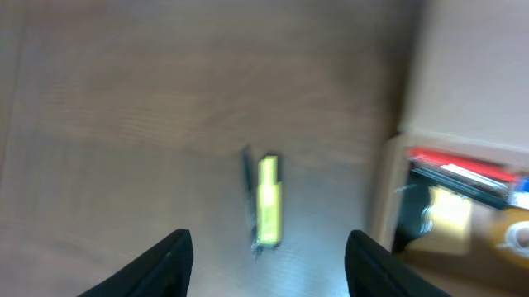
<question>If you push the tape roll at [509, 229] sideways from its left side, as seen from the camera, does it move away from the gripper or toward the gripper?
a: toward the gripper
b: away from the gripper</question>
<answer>b</answer>
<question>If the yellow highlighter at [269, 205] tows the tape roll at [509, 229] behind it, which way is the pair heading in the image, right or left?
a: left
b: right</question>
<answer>a</answer>
